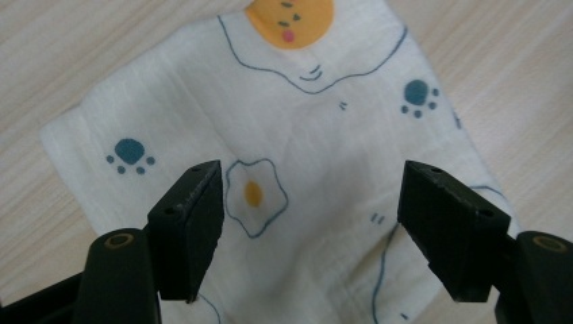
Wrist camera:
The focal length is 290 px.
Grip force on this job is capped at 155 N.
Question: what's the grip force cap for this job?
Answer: The grip force is capped at 155 N.

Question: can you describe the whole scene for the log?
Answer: A white cloth with paw prints and fried-egg drawings lies on a pale wood-grain surface. Two black gripper fingers reach in from the lower left and lower right, with a gap between them.

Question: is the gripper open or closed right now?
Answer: It's open, with a clear gap between the two fingers.

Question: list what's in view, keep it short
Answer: Printed white cloth, pale wood-look surface, black gripper fingers

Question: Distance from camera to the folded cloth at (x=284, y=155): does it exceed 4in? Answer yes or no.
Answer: yes

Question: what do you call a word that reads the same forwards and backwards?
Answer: It's called a palindrome.

